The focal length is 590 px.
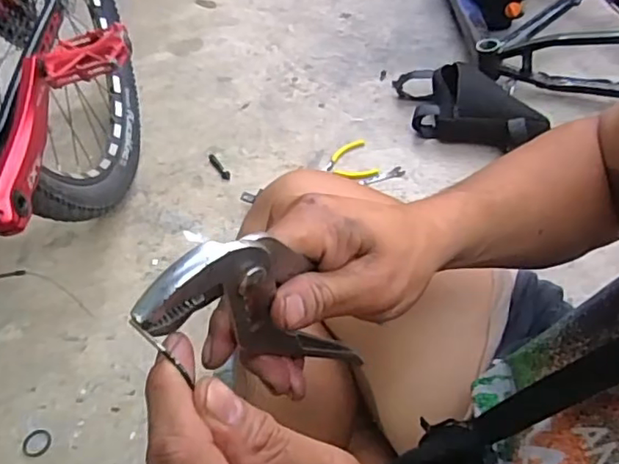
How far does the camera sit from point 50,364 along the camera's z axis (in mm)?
821

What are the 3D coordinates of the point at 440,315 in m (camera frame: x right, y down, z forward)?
(0.120, 0.076, 0.537)

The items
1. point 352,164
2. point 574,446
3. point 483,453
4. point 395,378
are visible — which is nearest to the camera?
point 574,446

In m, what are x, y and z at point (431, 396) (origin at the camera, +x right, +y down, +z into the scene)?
(0.104, 0.141, 0.502)

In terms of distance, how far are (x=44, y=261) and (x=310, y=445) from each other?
2.768 ft

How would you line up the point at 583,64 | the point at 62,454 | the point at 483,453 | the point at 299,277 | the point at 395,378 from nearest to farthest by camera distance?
the point at 299,277 < the point at 483,453 < the point at 395,378 < the point at 62,454 < the point at 583,64

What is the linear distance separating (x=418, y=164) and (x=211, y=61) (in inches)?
22.62

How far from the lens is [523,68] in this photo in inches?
43.05

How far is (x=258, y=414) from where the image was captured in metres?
0.22

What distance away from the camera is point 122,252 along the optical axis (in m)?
0.95

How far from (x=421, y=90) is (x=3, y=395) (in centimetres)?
85.5

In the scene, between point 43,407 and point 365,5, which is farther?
point 365,5

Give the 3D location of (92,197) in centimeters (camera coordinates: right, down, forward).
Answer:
(-31.1, -4.9, 86.2)

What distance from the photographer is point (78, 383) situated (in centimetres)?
79.4

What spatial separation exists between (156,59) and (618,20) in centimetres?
101.6

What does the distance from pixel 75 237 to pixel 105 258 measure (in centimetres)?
7.9

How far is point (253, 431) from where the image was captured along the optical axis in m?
0.21

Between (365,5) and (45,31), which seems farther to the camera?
(365,5)

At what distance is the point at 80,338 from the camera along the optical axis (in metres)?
0.84

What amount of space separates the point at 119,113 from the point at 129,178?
0.15 metres

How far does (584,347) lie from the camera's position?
375mm

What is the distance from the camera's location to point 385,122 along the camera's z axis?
110.6 cm

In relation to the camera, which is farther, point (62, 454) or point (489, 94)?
point (489, 94)
